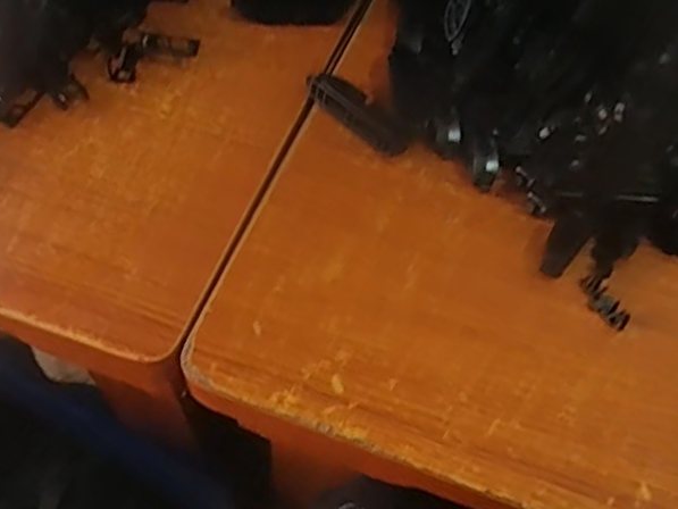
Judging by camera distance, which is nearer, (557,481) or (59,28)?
(557,481)

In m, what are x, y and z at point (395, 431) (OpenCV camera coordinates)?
(0.028, 0.087, 0.347)

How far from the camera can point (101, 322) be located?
371 mm

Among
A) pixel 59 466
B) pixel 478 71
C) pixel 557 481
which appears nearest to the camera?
pixel 557 481

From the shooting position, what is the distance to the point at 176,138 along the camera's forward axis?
448 millimetres

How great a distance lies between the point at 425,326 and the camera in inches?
14.92

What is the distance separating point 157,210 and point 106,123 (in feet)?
0.269

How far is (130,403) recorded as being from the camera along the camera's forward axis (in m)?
0.702

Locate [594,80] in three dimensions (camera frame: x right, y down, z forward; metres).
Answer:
(0.165, -0.113, 0.453)

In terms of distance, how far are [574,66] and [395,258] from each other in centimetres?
18.2

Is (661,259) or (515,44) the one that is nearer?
(661,259)

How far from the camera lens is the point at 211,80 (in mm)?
478

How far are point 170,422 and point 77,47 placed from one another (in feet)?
1.277

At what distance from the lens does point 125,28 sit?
1.658 ft

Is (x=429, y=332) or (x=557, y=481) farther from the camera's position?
(x=429, y=332)

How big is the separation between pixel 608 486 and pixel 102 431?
0.534 m

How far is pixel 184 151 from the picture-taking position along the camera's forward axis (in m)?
0.442

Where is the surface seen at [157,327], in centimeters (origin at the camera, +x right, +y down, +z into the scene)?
(-9.6, 3.9, 37.1)

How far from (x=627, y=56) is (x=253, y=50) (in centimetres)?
25.3

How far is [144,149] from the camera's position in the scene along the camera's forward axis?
1.449 feet

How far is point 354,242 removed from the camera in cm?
40.7

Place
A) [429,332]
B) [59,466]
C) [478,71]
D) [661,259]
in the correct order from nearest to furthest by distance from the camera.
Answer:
[429,332] → [661,259] → [478,71] → [59,466]

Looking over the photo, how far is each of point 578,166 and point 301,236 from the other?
168 mm
